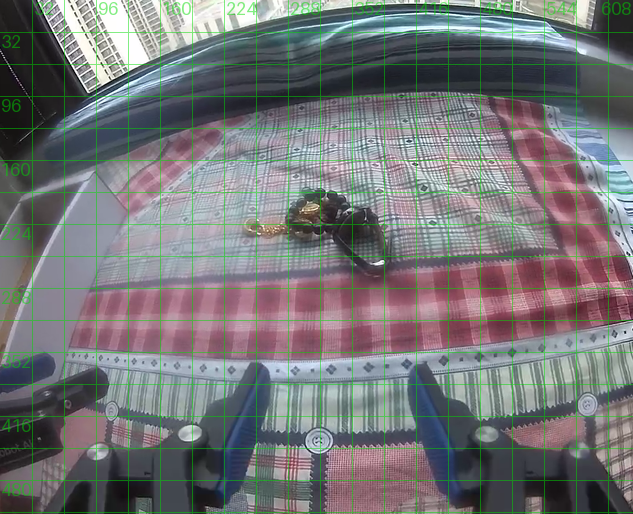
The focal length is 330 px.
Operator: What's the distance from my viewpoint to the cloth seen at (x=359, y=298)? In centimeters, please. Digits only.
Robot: 30.5
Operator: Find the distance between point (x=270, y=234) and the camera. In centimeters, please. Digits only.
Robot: 37.4
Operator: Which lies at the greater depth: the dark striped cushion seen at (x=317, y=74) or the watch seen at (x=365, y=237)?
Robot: dark striped cushion
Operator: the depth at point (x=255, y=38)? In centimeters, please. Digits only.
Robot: 44.1
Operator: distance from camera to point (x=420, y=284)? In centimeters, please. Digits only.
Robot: 30.1
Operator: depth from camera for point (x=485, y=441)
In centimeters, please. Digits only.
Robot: 6.7
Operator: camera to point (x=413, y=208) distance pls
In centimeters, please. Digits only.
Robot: 35.2
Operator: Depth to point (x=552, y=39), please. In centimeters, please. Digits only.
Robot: 36.5
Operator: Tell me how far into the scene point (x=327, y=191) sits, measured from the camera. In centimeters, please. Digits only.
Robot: 38.2
